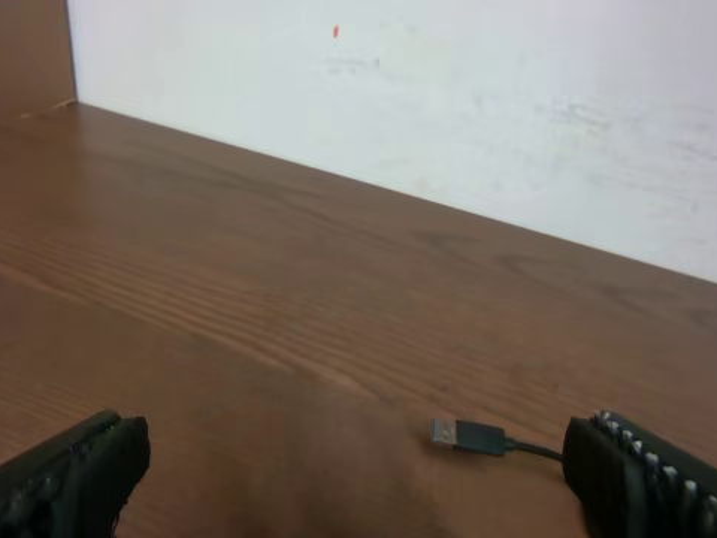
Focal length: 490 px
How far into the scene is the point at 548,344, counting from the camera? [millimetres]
around 412 mm
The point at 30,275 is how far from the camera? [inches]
around 14.2 in
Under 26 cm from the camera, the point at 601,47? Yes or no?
no
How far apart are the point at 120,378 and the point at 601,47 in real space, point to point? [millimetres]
around 529 mm
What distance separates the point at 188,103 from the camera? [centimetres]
around 62.3 cm
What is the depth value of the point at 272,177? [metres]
around 0.583 m
